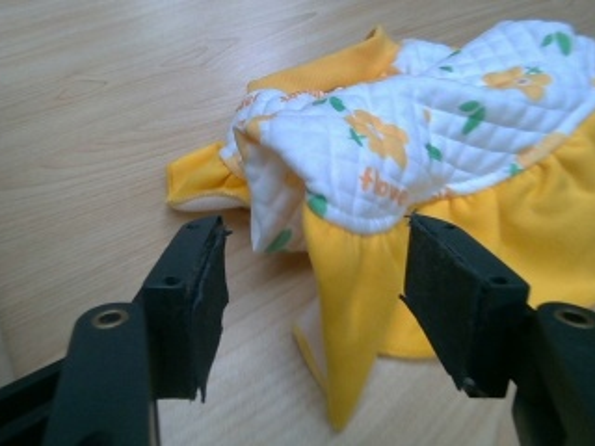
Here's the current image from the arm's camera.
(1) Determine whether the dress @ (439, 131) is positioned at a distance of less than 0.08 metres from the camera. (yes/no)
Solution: no
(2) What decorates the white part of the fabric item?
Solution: It has a quilted texture with orange flowers, green leaves and some orange lettering.
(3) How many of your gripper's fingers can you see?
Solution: Two.
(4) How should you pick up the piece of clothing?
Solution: Pinch a raised fold of the fabric gently between your fingers and lift slowly so it doesn't slip or snag.
